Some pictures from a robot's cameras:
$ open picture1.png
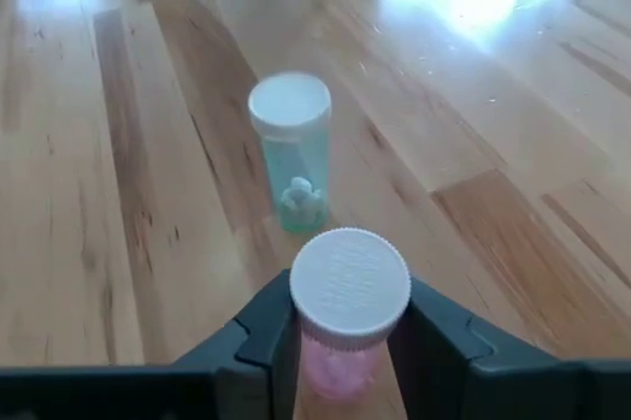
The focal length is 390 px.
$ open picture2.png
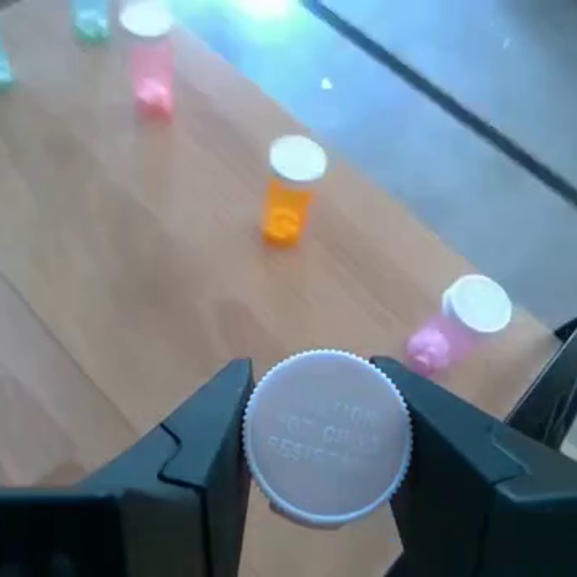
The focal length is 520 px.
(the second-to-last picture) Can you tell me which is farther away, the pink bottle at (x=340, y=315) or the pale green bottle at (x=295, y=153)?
the pale green bottle
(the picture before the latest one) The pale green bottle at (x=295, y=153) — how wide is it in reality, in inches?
0.9 in
